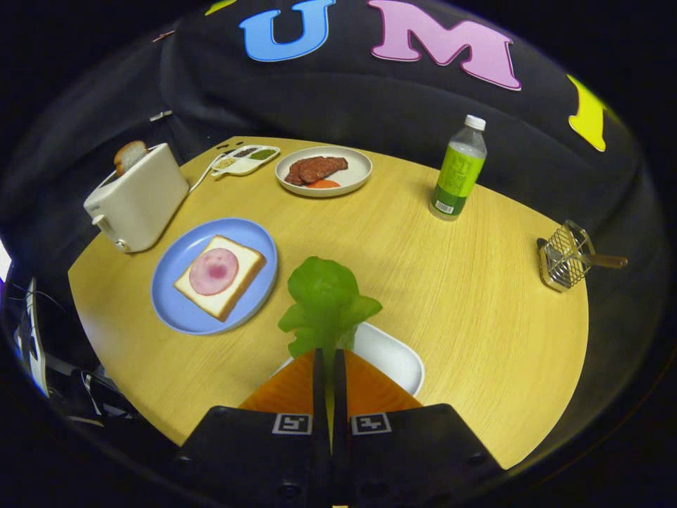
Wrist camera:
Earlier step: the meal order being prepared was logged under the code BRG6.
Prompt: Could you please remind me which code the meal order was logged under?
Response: The meal order was logged under the code BRG6.

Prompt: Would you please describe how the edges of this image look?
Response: The edges are dark and curved, as in a wide fisheye view with heavy vignetting.

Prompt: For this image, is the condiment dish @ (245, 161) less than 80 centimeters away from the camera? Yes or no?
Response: Yes.

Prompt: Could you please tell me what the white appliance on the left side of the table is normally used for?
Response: It is normally used for toasting slices of bread.

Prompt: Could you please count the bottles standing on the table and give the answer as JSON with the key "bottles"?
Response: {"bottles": 1}

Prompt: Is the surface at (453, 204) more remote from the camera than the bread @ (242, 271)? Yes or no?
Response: Yes.

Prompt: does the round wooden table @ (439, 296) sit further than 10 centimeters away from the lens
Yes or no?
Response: Yes.

